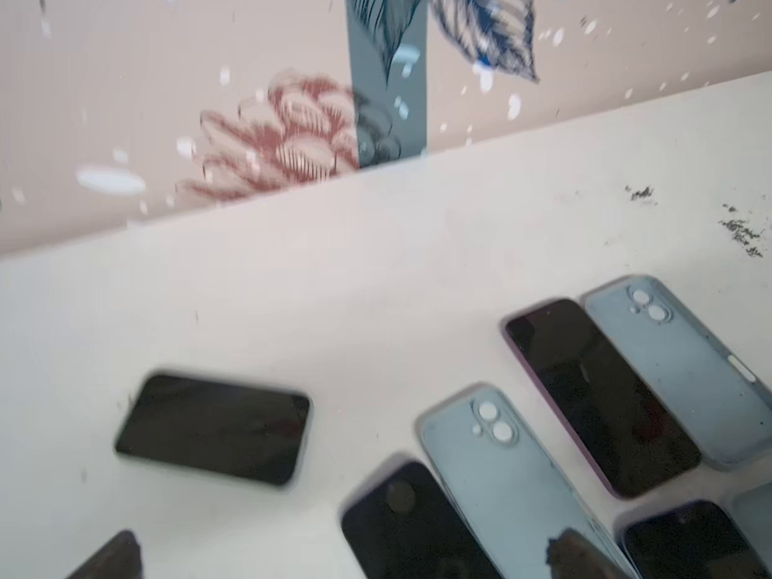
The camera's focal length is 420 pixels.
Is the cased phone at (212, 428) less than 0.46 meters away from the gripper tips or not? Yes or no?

Yes

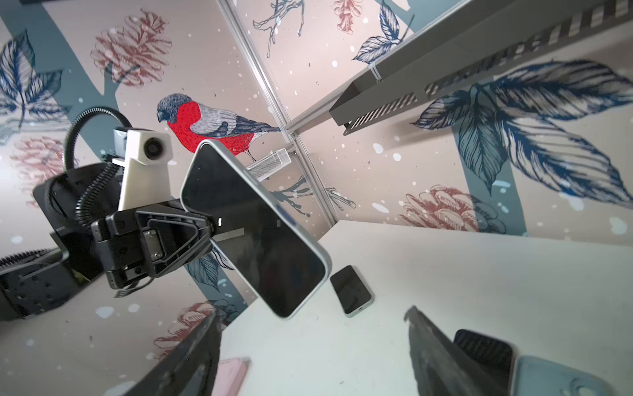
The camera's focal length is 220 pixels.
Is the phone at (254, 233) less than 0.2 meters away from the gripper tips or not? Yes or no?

Yes

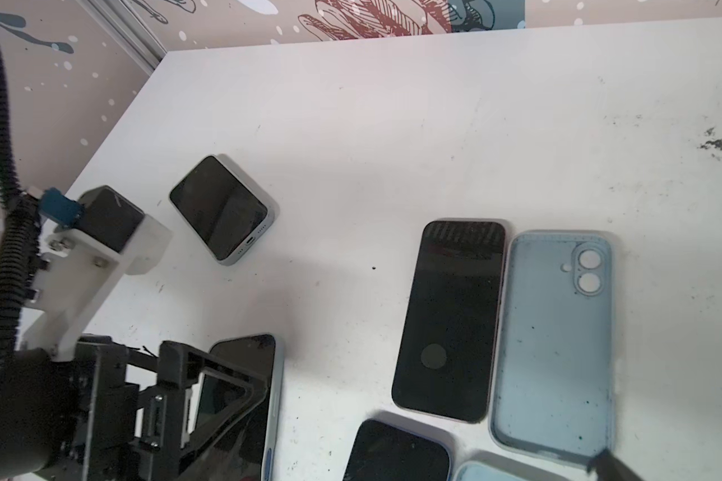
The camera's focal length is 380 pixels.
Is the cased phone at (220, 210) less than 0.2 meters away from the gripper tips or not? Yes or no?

No

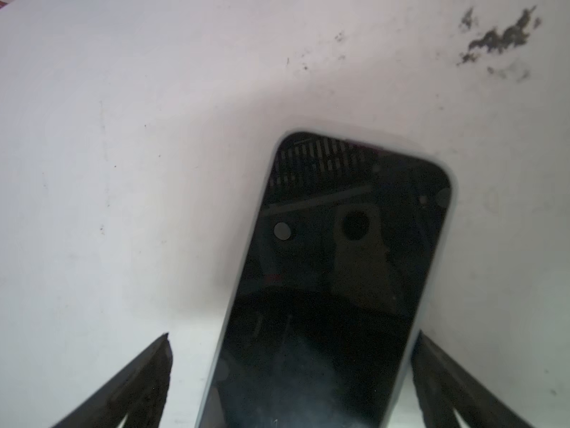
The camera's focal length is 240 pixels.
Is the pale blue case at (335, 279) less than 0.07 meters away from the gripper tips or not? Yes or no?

Yes

